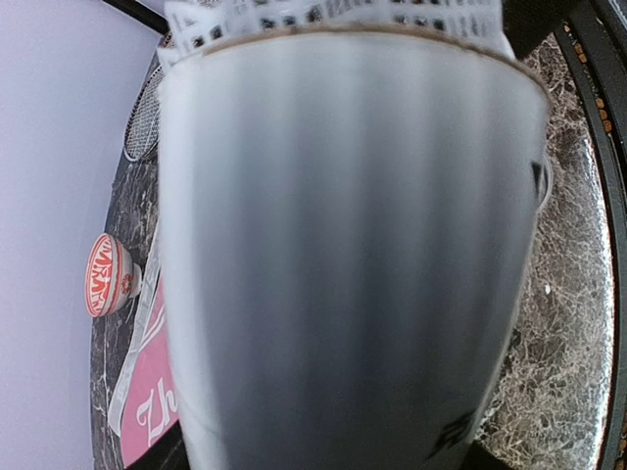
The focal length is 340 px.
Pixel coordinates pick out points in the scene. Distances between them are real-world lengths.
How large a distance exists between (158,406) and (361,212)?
1.267 ft

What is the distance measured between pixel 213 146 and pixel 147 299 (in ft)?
1.32

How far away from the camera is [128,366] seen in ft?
1.23

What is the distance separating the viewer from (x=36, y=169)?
483mm

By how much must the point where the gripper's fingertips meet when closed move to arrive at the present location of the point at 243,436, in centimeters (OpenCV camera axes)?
(-1.3, -1.9, -4.2)

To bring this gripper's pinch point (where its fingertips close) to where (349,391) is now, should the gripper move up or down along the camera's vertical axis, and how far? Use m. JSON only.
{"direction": "up", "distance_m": 0.029}

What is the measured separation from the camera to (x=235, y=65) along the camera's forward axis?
44 millimetres

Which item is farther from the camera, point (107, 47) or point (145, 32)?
point (145, 32)

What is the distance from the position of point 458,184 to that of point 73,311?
0.68 meters

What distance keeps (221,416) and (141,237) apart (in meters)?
0.46

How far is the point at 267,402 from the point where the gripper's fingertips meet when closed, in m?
0.05

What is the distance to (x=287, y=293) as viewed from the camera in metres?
0.05

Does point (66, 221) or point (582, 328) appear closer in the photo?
point (582, 328)

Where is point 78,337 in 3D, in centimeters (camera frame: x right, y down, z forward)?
(-43.4, 19.4, 52.5)

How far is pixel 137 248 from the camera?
1.465 ft

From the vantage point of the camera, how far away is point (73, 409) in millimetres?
485

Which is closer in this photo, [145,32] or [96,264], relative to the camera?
[96,264]

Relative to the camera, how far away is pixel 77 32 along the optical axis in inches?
21.02

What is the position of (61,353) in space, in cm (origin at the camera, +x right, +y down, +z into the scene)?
(-45.9, 22.1, 49.0)

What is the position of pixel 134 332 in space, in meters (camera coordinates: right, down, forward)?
(-0.224, 0.126, 0.392)

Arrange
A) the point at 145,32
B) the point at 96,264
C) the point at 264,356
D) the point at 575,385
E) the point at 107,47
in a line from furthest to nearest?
the point at 145,32
the point at 107,47
the point at 96,264
the point at 575,385
the point at 264,356

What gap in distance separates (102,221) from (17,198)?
187 millimetres

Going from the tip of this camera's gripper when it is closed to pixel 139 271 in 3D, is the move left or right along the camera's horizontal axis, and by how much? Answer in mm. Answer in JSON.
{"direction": "left", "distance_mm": 228}

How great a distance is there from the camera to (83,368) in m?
0.52

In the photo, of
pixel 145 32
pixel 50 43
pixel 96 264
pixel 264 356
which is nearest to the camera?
pixel 264 356

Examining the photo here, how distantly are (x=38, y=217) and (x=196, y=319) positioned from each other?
644 mm

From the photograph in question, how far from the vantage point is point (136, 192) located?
1.627ft
